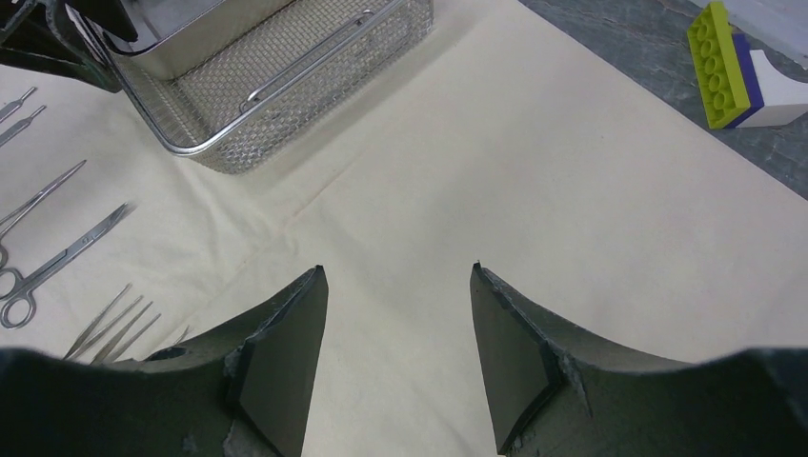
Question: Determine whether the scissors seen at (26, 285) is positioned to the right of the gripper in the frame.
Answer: no

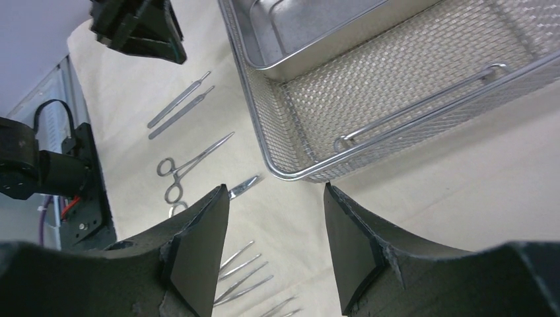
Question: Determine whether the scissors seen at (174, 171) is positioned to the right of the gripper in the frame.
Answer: no

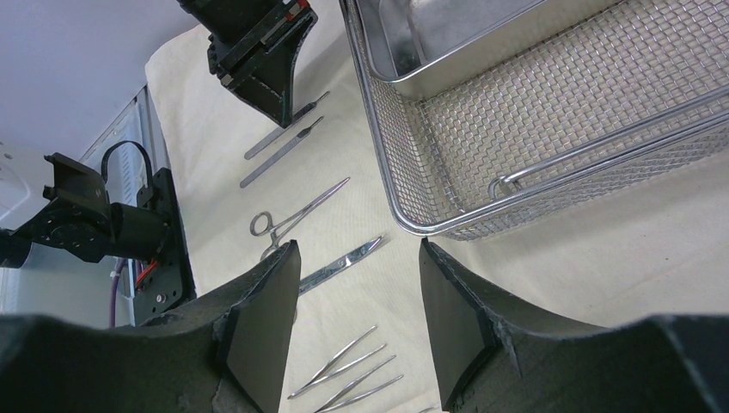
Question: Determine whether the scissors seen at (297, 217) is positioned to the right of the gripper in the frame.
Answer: no

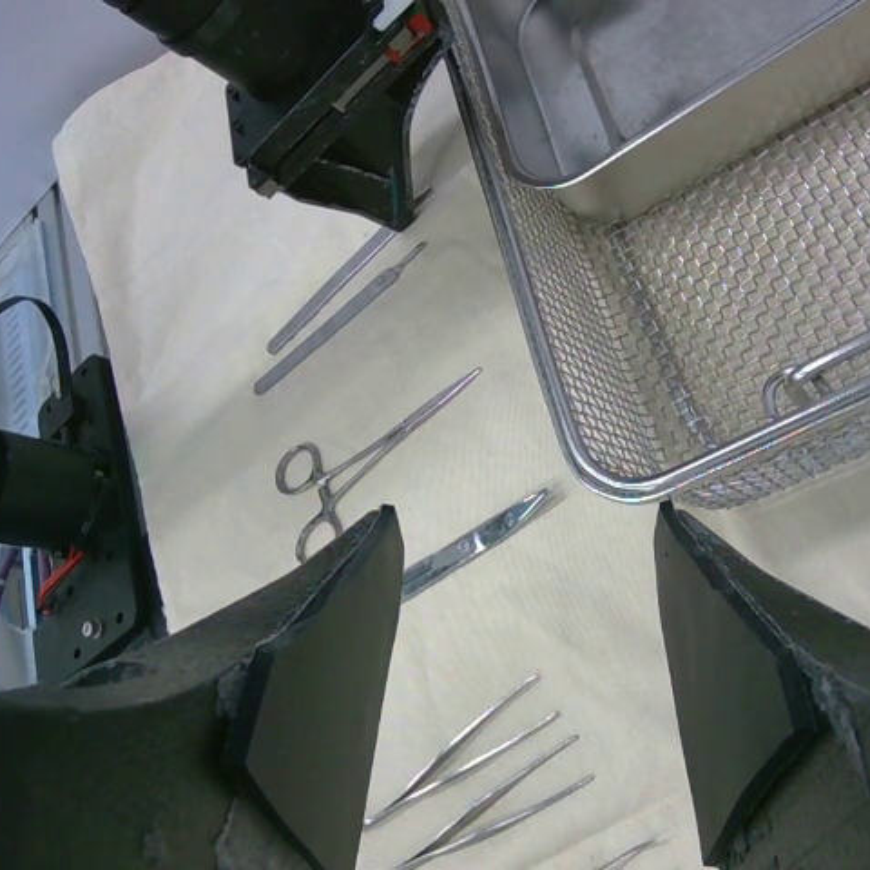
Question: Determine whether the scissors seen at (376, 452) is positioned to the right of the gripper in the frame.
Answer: no

